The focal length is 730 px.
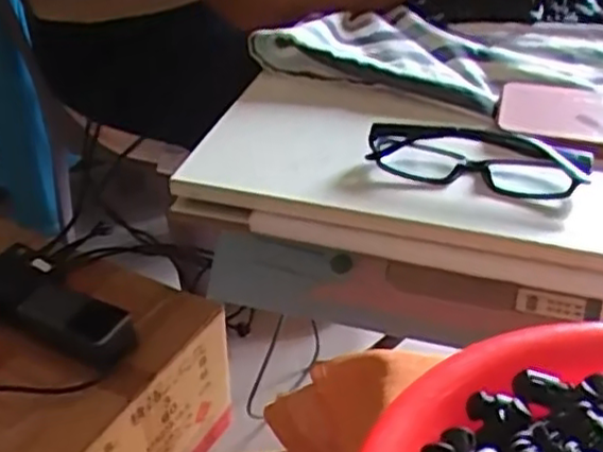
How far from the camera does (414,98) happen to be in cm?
59.4

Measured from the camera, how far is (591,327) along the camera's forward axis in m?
0.354

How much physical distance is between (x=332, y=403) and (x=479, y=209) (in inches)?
6.01

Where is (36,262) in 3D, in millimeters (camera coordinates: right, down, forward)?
(-309, 43, 839)

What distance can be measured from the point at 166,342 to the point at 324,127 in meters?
0.352

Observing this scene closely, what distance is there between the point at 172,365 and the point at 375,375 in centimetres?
44.4

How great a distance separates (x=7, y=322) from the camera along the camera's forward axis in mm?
815

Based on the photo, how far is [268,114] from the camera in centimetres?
57.2

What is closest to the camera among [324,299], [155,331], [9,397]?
[324,299]

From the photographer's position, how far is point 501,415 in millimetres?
308

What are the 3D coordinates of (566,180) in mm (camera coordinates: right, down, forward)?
(161, -28, 453)

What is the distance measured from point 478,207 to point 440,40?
0.234 meters

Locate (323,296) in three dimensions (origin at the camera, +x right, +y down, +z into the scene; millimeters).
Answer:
(17, 55, 572)

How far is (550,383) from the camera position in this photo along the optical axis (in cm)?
32.7

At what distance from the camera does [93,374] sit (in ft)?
2.478

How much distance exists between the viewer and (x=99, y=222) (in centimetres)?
98.5

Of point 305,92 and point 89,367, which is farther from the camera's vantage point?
point 89,367

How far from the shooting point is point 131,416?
727 mm

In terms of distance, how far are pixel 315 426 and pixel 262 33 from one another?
0.362 m

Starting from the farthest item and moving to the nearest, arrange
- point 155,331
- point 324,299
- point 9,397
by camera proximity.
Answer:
point 155,331 → point 9,397 → point 324,299

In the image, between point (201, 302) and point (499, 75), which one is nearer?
point (499, 75)

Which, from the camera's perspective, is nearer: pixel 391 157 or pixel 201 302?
pixel 391 157

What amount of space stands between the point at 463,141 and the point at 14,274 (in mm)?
584
